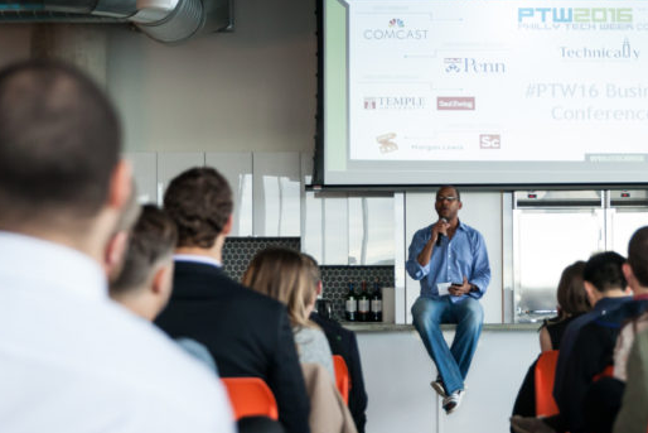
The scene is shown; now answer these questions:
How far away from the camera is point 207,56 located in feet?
32.5

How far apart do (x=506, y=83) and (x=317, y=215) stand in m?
1.95

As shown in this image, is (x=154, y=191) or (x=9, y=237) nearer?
(x=9, y=237)

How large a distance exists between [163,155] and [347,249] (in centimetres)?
170

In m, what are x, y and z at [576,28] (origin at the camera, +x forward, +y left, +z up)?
(8.46, -1.86, 1.39)

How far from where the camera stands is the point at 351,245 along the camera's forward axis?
9395 millimetres

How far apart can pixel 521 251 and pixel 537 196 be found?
1.58 feet

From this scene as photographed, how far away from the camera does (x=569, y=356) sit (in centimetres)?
381

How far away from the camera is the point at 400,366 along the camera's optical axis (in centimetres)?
714

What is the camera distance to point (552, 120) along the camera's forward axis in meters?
8.47

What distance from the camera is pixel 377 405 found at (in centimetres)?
716

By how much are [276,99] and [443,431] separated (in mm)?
3696

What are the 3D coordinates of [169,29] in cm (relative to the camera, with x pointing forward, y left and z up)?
(904, 114, 140)

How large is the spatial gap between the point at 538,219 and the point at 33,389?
813 centimetres

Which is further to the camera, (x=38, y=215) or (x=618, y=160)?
(x=618, y=160)

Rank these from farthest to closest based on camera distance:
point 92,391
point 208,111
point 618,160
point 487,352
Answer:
1. point 208,111
2. point 618,160
3. point 487,352
4. point 92,391

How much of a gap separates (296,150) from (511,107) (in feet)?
6.54

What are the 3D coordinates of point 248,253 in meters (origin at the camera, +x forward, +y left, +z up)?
(9.74, 0.60, -0.30)

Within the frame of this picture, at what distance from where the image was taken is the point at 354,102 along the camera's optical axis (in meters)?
8.66

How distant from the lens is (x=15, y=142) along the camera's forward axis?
4.17 ft

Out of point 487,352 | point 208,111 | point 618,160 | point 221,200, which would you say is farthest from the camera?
point 208,111

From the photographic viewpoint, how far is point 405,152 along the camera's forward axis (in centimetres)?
861
